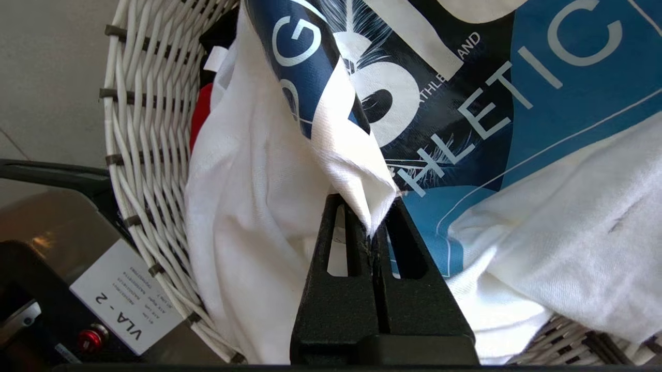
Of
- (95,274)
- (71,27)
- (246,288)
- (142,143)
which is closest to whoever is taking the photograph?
(246,288)

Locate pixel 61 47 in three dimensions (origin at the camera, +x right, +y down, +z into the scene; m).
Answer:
(-0.460, -0.238, 0.570)

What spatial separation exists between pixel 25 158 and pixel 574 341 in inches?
33.01

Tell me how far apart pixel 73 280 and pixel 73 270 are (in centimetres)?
1.2

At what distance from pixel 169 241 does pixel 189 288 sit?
38mm

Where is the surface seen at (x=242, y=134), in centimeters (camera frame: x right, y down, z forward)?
(-4.8, -2.8, 18.1)

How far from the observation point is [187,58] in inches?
10.20

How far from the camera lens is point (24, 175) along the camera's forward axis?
0.338 metres

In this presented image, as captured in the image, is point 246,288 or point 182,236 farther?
point 182,236

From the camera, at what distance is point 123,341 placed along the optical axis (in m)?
0.362

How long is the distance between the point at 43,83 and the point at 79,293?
1.457ft

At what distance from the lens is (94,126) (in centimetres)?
59.4

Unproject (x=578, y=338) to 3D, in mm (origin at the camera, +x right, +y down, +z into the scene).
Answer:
(167, 102, 226)

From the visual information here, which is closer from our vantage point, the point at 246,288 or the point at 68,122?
the point at 246,288

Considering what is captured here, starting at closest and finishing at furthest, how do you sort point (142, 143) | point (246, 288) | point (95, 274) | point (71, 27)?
point (246, 288), point (142, 143), point (95, 274), point (71, 27)

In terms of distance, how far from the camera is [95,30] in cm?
55.4

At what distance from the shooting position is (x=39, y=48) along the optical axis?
0.574m

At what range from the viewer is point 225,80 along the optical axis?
202 mm

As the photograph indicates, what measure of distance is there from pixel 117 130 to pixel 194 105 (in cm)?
6.8

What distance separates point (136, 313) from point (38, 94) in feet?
1.621

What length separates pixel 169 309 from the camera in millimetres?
343

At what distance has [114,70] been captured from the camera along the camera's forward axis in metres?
0.218

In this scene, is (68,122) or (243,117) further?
(68,122)
